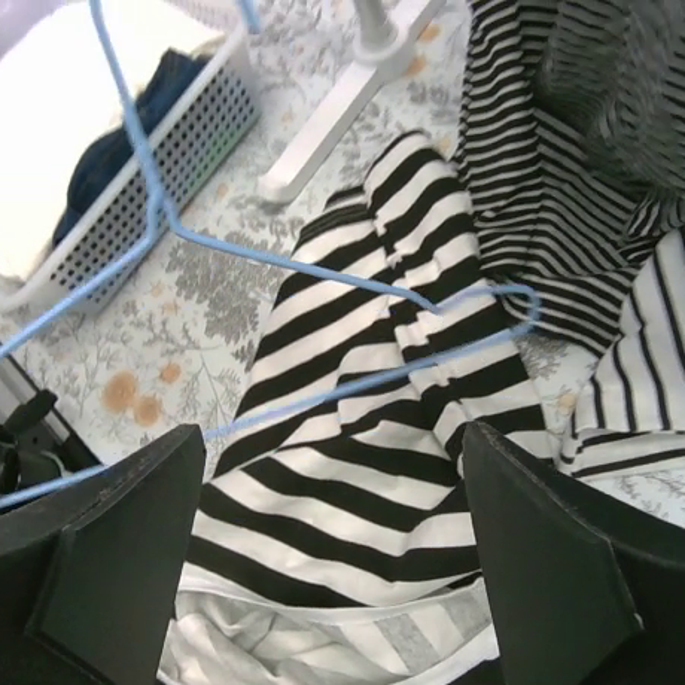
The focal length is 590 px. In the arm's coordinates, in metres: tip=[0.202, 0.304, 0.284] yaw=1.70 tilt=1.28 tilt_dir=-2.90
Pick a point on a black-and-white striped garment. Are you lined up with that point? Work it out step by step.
Black-and-white striped garment: at (612, 110)
Where the gripper would land if it went straight down: (482, 536)
Offset right in the picture ≈ 0.111 m
Offset up in the picture ≈ 0.232 m
Picture right, in the arm's axes = (cos(yaw), sin(yaw)) = (cos(1.70), sin(1.70)) = (-0.129, 0.992)
Picture up, in the arm's axes = (-sin(yaw), cos(yaw)) = (-0.992, -0.129)
Move = offset right * picture right + offset up * picture up = 0.111 * (-0.129, 0.992) + 0.232 * (-0.992, -0.129) = (-0.244, 0.080) m
Goal = tip + move = (0.202, 0.304) + (-0.244, 0.080) = (-0.042, 0.384) m
Distance to move = sqrt((-0.244)^2 + 0.080^2) = 0.257 m
Lined up (within 0.02 m)? 0.257 >= 0.02, so no
